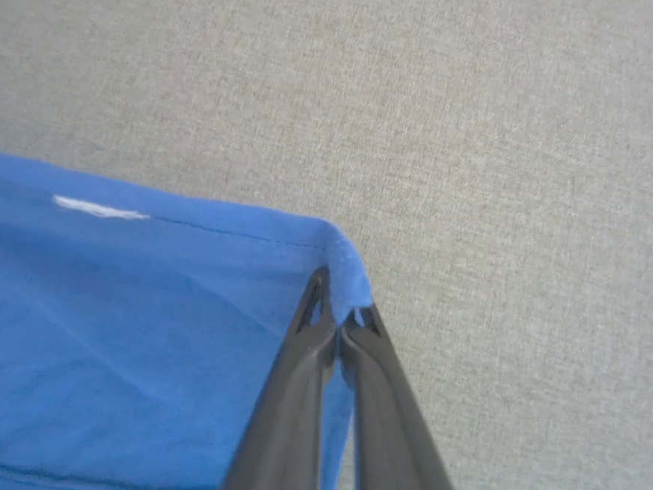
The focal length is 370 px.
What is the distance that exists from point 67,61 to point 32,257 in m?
0.105

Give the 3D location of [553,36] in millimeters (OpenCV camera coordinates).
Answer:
(126, -115, 200)

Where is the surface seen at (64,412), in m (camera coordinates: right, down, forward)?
(-0.112, 0.072, 0.154)

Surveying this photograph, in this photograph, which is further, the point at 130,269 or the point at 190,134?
the point at 190,134

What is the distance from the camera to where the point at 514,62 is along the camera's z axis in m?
0.194

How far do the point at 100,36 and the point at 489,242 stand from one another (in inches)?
8.89

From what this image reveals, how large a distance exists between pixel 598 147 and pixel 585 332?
0.094 metres

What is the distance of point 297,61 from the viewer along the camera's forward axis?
0.620 ft

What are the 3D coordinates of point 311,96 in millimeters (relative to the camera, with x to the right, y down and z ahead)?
(-7, -75, 185)

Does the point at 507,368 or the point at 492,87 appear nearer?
the point at 507,368

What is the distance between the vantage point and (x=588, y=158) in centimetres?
18.2

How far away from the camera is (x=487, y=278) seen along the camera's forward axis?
16.8 cm

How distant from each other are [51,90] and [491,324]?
0.244 metres

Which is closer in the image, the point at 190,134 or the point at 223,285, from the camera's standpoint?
the point at 223,285

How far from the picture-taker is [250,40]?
19.1cm

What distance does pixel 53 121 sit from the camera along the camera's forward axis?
0.180 meters

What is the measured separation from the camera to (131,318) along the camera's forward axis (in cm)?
15.8

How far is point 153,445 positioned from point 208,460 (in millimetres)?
24

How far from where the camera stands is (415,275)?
0.549ft

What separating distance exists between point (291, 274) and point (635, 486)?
0.587 ft

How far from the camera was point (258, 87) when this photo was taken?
0.185 meters
